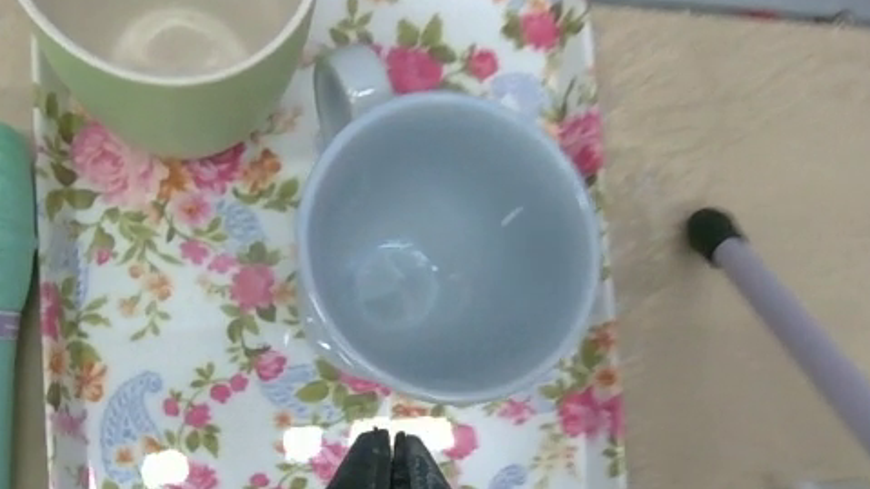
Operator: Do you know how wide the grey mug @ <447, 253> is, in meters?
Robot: 0.083 meters, roughly.
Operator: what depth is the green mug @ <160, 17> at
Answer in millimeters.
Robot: 287 millimeters from the camera.
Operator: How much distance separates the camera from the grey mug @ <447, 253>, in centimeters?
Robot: Depth: 27.1 centimeters.
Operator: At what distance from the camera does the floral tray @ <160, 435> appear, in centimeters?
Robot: Looks like 28.6 centimeters.
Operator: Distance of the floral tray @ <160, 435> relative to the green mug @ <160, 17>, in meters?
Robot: Roughly 0.153 meters in a straight line.
